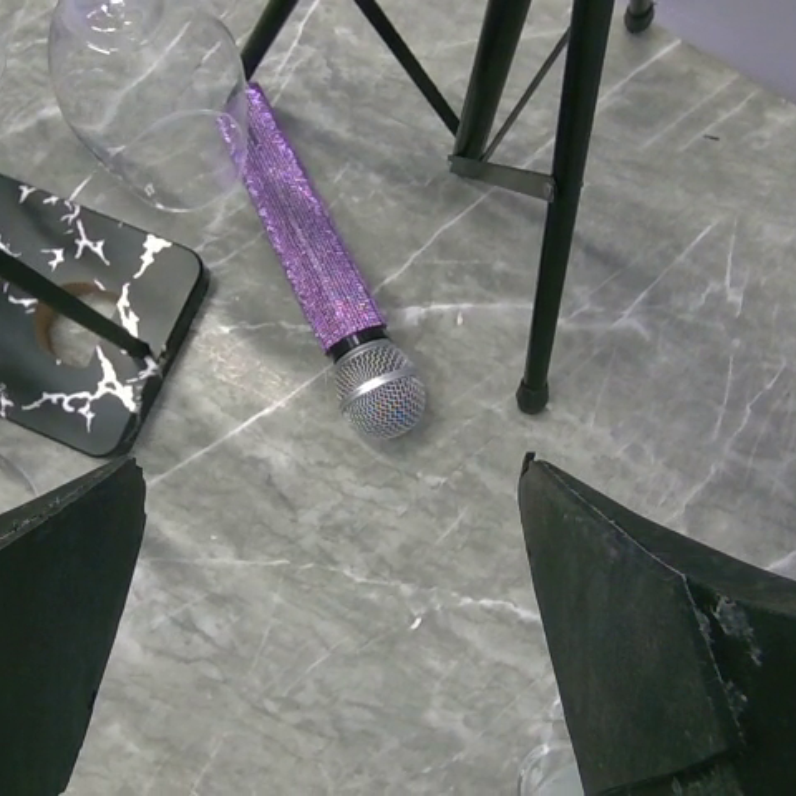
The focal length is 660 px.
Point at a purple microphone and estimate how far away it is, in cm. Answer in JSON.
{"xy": [380, 388], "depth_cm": 35.7}
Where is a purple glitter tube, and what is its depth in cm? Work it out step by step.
Pixel: (325, 277)
Opposite edges: (267, 230), (322, 202)
Size in pixels = √((322 - 267)² + (230 - 202)²) = 62 px
True size ≈ 3.7 cm
Distance = focal length × true size / size in pixels = 660 × 3.7 / 62 = 39.4 cm
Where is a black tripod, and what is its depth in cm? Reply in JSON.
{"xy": [582, 42], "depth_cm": 22.2}
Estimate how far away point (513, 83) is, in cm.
44.3
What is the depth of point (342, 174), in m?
0.432
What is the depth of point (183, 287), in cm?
40.0
